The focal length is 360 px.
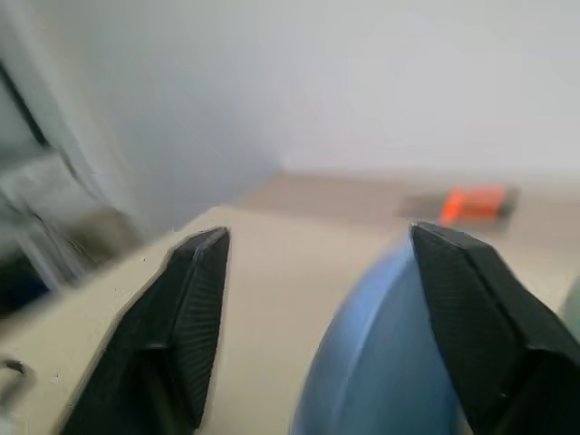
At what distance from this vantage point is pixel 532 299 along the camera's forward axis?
0.208ft

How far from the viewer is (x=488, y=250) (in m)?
0.075

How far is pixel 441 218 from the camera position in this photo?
20.20 inches

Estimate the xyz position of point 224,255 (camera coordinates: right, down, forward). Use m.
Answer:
(-0.016, 0.010, 0.094)

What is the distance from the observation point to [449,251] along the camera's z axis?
0.078m

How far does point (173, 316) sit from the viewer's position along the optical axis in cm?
6.1

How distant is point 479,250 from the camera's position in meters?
0.075

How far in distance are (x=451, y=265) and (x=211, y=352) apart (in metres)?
0.056

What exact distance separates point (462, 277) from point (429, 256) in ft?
0.055

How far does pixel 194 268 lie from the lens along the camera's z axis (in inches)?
2.83

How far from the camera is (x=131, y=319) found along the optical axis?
0.202 ft

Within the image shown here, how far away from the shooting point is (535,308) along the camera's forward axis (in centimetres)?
6.2

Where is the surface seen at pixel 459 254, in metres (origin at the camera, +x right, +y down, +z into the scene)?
(0.037, 0.008, 0.075)

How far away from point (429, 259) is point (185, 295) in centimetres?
5.9

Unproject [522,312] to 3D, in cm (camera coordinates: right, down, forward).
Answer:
(4.1, 1.7, 6.1)
